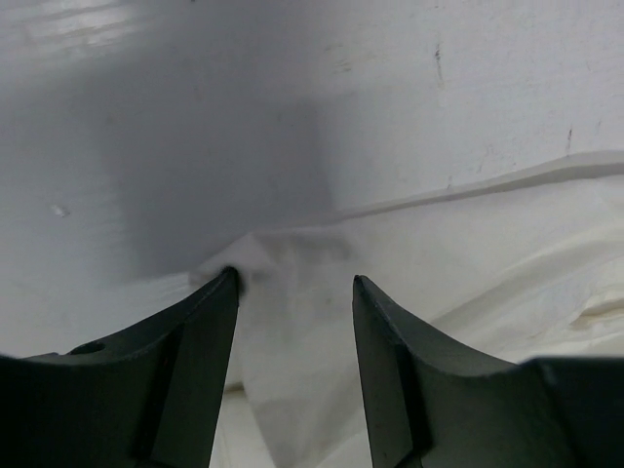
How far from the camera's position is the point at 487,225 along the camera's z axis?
18.6cm

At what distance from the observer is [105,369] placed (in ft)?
0.179

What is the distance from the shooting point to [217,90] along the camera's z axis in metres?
0.123

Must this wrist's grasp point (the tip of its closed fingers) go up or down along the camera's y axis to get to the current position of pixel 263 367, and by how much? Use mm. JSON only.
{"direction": "down", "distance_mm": 48}

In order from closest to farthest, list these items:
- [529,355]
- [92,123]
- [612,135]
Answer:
[92,123] < [612,135] < [529,355]

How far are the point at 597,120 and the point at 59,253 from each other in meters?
0.235

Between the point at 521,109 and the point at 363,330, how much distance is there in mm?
118

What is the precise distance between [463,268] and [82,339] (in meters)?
0.180

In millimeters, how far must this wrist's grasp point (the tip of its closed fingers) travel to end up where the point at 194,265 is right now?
41

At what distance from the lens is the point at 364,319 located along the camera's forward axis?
0.388ft

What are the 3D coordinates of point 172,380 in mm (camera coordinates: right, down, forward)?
(-29, 30, 79)

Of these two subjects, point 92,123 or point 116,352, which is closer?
point 116,352

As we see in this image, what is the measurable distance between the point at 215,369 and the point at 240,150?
0.073 m

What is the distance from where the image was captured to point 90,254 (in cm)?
13.8

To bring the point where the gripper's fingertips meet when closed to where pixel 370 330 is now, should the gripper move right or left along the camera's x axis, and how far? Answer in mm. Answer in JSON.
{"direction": "right", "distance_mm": 23}

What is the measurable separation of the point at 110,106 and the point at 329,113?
2.81 inches

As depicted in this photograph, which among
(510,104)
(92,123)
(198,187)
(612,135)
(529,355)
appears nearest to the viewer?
(92,123)

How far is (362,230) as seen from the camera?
0.168 meters

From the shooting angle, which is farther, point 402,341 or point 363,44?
point 363,44

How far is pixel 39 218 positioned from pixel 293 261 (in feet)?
0.308

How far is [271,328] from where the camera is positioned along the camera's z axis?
181 mm

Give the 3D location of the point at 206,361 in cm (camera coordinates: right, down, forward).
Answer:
(-2.9, 3.4, 10.4)

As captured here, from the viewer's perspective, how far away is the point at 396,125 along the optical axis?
0.147m

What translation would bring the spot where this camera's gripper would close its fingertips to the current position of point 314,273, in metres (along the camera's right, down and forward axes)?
(0.008, -0.001, 0.023)

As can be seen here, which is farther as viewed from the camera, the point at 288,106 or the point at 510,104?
the point at 510,104

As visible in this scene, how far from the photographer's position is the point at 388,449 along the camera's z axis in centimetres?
8.3

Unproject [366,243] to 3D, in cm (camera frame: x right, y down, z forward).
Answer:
(2.5, 0.3, 17.1)
